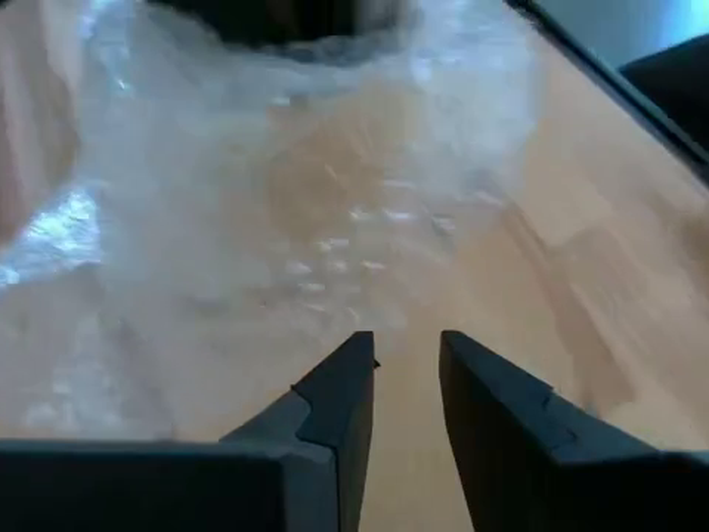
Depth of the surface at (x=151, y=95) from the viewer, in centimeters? The depth is 27.1 cm.
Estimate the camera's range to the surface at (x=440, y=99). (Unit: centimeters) Close to 26.8 cm.
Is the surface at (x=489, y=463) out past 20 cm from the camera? No
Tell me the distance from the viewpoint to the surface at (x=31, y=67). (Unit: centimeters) The depth is 28.4 cm.
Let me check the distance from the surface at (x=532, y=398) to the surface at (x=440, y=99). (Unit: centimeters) Just about 22.8 cm.
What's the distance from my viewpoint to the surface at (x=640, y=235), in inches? The surface at (x=640, y=235) sits about 8.7 in away.
